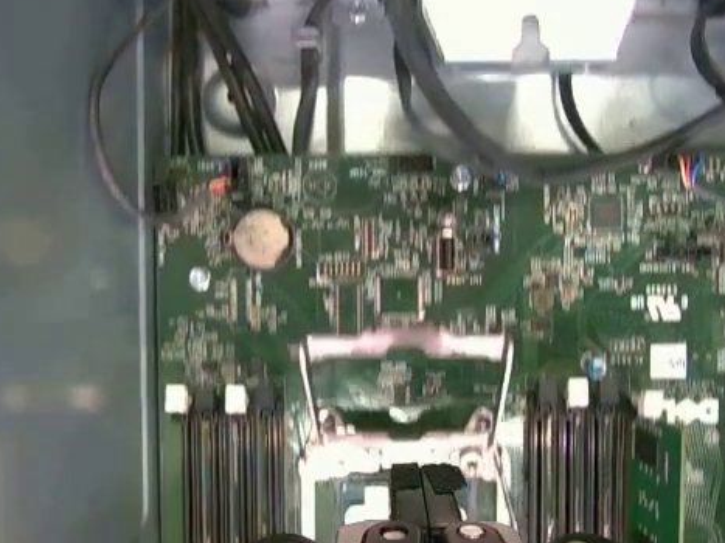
**Question:** From the camera's point of view, is the cover located at [407, 338] more than 6 in away? Return JSON.
**Answer:** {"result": true}

**Question:** Does pixel [312, 385] appear deeper in the image than pixel [464, 529]? Return JSON.
**Answer:** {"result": true}

**Question:** What's the as-the-crow-flies distance from pixel [289, 61] to the cover located at [407, 338], in inches? Return JSON.
**Answer:** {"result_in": 4.6}

**Question:** Is the distance from the camera to pixel [441, 331] greater than the distance to pixel [483, 24]? Return JSON.
**Answer:** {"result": true}

**Question:** Work out which of pixel [289, 61] and pixel [111, 123] is closer to the camera. Return JSON.
**Answer:** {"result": "pixel [111, 123]"}

